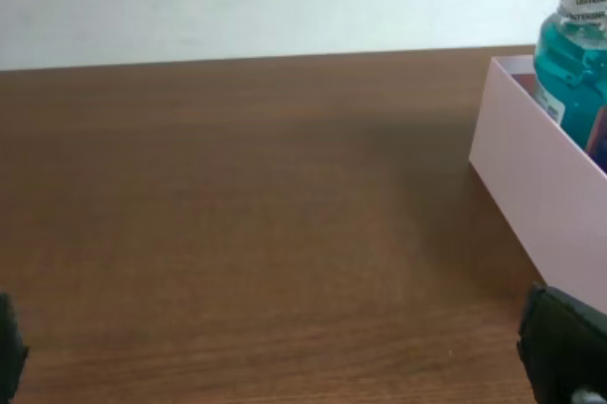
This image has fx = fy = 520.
What distance lies between the teal bottle at pixel (577, 60) and the tips of the gripper?
11.0 inches.
